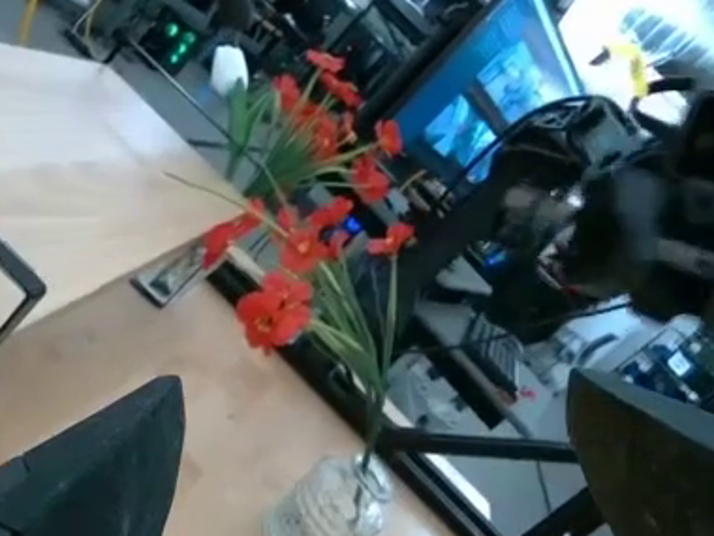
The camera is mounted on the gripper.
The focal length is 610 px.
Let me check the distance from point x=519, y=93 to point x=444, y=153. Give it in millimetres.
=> 225
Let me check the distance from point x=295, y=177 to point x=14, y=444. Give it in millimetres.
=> 372
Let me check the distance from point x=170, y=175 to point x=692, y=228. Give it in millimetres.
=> 352
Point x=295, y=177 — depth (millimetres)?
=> 634
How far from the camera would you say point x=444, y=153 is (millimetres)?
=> 1427
